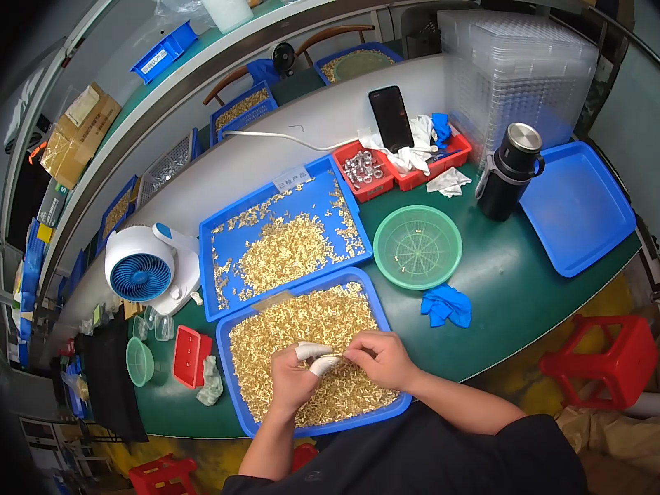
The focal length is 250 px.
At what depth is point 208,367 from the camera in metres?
0.495

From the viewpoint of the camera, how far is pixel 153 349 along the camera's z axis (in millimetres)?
623

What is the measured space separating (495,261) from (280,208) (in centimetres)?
52.1

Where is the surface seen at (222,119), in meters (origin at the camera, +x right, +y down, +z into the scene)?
(-0.470, -0.541, 0.908)

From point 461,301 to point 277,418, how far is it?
37.7cm

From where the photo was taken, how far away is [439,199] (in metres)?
0.527

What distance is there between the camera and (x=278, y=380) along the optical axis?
33.1 cm

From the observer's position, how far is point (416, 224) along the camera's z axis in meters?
0.507

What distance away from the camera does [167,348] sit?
617mm

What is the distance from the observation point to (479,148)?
448 mm

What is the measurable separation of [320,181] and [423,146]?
0.871 feet

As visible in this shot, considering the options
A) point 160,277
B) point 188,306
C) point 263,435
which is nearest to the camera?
point 263,435

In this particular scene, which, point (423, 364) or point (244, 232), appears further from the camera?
point (244, 232)

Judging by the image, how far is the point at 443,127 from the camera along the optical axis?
1.631 feet

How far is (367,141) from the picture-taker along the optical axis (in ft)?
1.811

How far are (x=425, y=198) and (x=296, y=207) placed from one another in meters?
0.307

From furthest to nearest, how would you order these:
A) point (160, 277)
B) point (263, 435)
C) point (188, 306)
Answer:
point (188, 306) > point (160, 277) > point (263, 435)

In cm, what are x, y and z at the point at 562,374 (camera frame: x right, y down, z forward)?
(105.1, 59.3, 67.4)

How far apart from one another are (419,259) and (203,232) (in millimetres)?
569

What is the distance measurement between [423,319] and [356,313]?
0.129 metres

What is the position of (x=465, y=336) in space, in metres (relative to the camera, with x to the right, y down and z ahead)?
(0.251, 0.168, 0.403)

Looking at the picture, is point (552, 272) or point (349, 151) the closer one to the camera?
point (552, 272)

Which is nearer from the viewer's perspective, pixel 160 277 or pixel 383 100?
pixel 383 100
